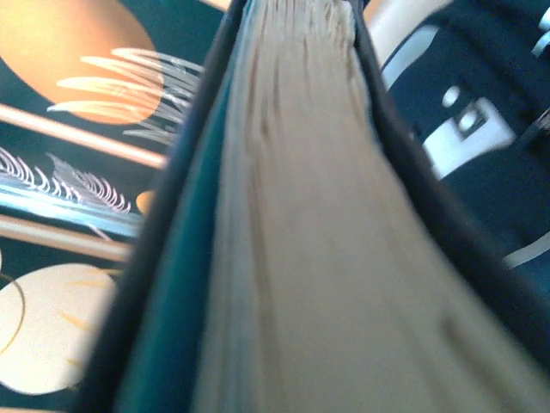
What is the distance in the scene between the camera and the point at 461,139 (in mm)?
294

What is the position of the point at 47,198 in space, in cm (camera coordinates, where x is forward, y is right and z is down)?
(77.2, -52.1, -2.7)

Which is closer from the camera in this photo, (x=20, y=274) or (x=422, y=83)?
(x=422, y=83)

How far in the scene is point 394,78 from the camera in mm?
395

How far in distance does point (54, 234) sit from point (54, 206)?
6.8 cm

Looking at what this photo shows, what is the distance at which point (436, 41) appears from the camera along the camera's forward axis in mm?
344

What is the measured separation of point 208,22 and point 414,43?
24.4cm

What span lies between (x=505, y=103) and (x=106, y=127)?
0.564m

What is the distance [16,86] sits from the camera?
510 millimetres

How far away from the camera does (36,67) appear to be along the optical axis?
0.479 meters

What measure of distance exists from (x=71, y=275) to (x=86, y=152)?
0.956ft

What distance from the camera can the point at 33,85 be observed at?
507mm

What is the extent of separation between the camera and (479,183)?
261mm

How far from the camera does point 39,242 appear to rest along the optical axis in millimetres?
747

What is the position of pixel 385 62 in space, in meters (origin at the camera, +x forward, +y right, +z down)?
(0.422, 0.138, -0.184)

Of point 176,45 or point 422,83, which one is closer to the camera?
point 422,83

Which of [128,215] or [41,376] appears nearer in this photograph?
[41,376]
